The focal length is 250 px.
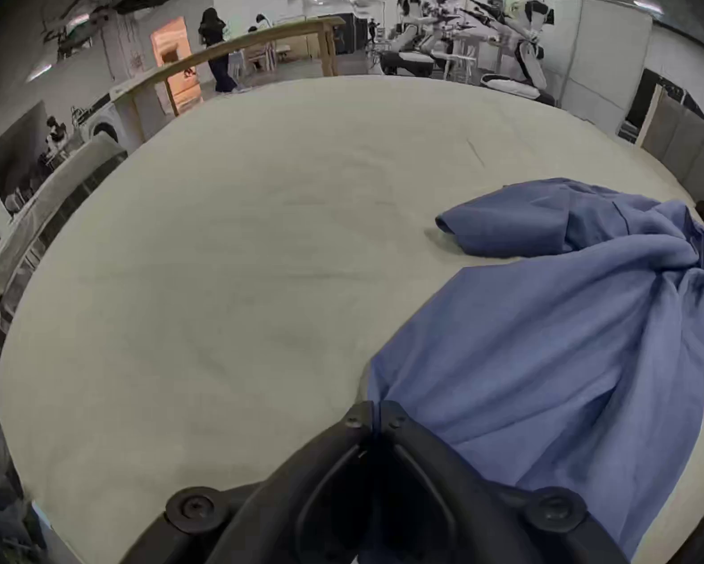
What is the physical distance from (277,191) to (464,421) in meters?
0.27

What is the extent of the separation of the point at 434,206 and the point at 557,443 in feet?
0.71

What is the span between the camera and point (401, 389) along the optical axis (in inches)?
5.42

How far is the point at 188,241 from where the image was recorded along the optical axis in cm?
22.2

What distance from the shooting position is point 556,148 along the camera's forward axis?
1.070 feet

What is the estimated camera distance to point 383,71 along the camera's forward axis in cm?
267.6

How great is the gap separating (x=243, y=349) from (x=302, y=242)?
0.10 metres

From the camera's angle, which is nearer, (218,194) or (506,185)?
(506,185)

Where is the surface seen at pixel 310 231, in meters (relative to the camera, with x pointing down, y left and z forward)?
(-0.042, 0.035, 0.209)

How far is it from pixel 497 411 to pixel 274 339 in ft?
0.49

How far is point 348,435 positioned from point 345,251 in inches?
5.11

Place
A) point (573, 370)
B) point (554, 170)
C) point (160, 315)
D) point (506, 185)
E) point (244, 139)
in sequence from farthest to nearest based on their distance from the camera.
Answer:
point (244, 139)
point (554, 170)
point (506, 185)
point (160, 315)
point (573, 370)

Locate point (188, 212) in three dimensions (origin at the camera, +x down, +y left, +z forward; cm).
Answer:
(-8.2, 19.3, 25.5)

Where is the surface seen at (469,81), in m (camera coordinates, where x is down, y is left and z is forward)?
(-2.407, -1.316, 2.172)

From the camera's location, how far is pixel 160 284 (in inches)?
7.51

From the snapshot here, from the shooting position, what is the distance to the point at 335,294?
16.9 cm

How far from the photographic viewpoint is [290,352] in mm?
147

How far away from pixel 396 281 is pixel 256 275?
0.341ft

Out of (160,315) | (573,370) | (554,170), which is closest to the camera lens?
(573,370)

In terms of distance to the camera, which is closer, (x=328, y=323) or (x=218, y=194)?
(x=328, y=323)

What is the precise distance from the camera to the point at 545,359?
5.35 inches

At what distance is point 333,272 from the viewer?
180mm

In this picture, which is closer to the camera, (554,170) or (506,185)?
(506,185)
